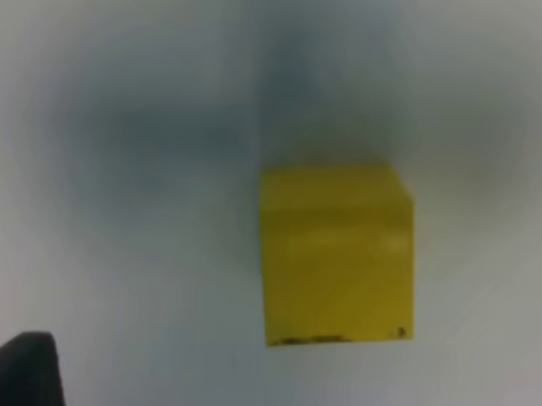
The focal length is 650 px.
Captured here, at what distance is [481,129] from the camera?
202 millimetres

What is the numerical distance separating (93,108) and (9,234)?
0.051 metres

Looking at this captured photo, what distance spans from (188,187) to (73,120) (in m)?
0.040

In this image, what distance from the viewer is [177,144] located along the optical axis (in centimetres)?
20.6

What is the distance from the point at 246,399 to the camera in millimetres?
232

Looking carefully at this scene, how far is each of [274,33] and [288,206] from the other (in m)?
0.058

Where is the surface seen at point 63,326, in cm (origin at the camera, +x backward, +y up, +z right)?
(-22.6, -4.2, -7.0)

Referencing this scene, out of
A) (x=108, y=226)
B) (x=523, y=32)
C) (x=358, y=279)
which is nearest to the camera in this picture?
(x=358, y=279)

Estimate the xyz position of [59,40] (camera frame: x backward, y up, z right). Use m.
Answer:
(-0.198, 0.048, -0.062)

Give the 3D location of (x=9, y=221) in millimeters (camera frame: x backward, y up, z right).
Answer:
(-215, -6, -83)

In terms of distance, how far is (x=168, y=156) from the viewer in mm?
208

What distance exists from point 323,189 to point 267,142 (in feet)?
0.099

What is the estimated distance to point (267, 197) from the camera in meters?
0.180

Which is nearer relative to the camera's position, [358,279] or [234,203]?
[358,279]

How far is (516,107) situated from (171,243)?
0.387ft

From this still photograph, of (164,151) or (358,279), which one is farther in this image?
(164,151)

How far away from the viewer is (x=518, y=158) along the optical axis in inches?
8.05

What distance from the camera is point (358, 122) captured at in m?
0.203

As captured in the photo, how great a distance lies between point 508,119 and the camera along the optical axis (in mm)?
201

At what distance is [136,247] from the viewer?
0.711 feet

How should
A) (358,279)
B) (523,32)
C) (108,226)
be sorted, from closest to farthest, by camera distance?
(358,279) < (523,32) < (108,226)

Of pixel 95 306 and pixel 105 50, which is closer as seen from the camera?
pixel 105 50

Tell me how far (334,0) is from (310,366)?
0.122m
